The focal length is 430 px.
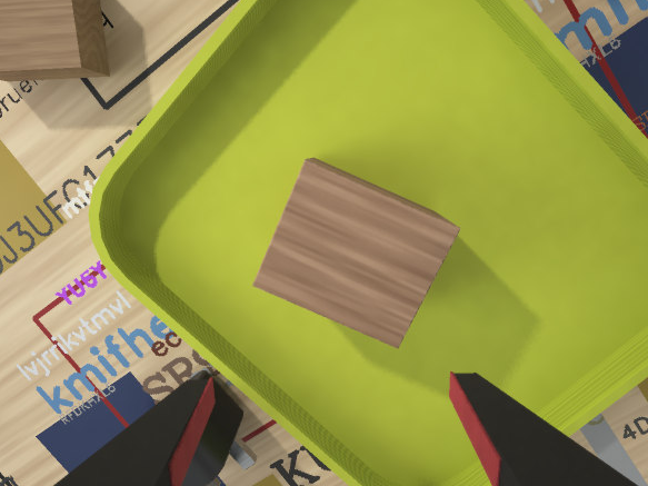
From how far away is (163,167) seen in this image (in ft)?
0.563

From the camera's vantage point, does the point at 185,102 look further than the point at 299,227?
Yes

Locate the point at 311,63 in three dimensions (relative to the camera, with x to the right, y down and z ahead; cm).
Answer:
(-0.5, -6.7, 16.1)

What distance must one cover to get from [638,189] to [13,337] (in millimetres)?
270

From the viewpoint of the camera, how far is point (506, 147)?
0.538 ft

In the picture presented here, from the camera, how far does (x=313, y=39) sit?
15.9 centimetres

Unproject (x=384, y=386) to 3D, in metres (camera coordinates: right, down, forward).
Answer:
(0.026, 0.062, 0.187)

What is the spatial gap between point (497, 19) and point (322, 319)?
130 mm

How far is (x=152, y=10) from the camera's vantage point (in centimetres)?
16.3

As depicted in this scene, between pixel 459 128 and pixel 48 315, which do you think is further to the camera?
pixel 48 315

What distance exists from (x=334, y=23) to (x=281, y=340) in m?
0.127

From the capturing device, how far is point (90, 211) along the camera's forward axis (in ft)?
0.526

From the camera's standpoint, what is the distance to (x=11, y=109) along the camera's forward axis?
17.3cm

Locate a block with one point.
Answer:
(355, 253)

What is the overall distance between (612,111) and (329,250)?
106mm

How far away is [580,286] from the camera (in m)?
0.174

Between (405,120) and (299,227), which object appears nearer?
(299,227)

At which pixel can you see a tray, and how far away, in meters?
(439, 140), 0.165 meters

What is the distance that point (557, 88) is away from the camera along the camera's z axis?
0.158 meters
